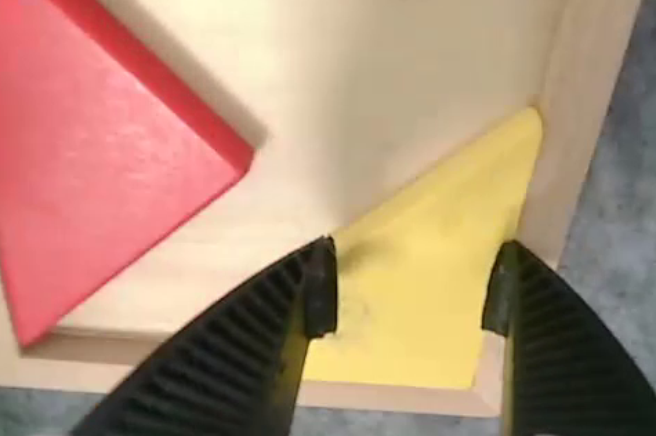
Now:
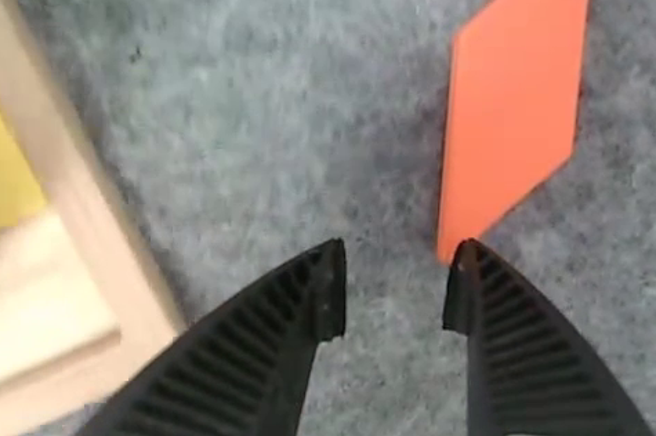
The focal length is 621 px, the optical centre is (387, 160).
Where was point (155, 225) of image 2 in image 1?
hidden
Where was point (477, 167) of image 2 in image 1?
out of view
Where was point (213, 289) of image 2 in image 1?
hidden
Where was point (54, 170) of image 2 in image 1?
hidden
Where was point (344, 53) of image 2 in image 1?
out of view
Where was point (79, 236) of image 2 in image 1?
hidden
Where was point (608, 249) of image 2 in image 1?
out of view
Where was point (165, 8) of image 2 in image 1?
out of view
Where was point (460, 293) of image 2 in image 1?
on the gripper
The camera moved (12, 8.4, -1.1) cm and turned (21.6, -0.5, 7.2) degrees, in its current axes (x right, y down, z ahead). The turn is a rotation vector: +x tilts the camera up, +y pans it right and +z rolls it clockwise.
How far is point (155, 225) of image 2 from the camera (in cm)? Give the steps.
Match in image 1: hidden, so can't triangulate
Depth by eye ≈ 13.5 cm
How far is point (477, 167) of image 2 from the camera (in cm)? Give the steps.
Match in image 1: out of view, so can't triangulate
Depth by eye ≈ 12.9 cm
